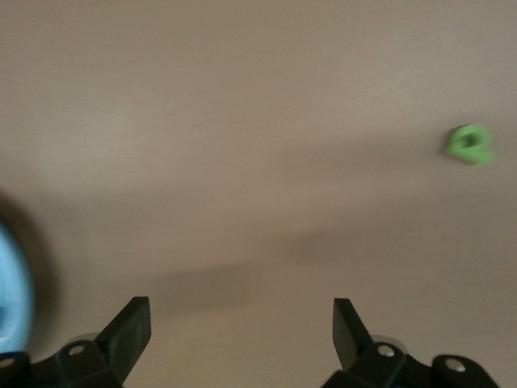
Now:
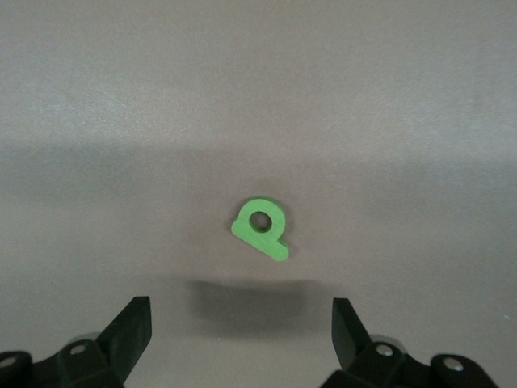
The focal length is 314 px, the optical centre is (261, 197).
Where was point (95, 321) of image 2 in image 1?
[358, 236]
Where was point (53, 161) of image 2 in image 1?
[320, 131]
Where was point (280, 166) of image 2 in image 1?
[471, 102]
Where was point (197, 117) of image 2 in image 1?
[414, 82]
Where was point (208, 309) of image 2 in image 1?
[434, 209]
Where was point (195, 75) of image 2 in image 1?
[409, 55]
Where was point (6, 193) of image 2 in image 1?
[288, 161]
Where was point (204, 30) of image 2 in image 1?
[412, 24]
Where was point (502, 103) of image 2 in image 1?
out of view
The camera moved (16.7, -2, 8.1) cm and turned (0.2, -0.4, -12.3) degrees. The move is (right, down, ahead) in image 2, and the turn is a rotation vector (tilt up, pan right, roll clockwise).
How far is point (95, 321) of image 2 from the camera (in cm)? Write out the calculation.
In image 1: (358, 236)
Lens distortion: small
With the camera's turn undone = (358, 236) rotated by (-0.2, 0.4, 12.3) degrees = (350, 257)
Parallax in x = 350 - 95 = 255 px
Pixels from centre = 350 - 261 = 89 px
Depth = (focal length · move right - pixels from centre · move ahead) / parallax = (314 · 16.7 - 89 · 8.1) / 255 = (5243.8 - 720.9) / 255 = 4522.9 / 255 = 17.7 cm
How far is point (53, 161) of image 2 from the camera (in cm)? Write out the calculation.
In image 1: (320, 131)
Lens distortion: small
With the camera's turn undone = (320, 131) rotated by (-0.2, 0.4, 12.3) degrees = (335, 146)
Parallax in x = 335 - 53 = 282 px
Pixels from centre = 335 - 261 = 74 px
Depth = (focal length · move right - pixels from centre · move ahead) / parallax = (314 · 16.7 - 74 · 8.1) / 282 = (5243.8 - 599.4) / 282 = 4644.4 / 282 = 16.5 cm
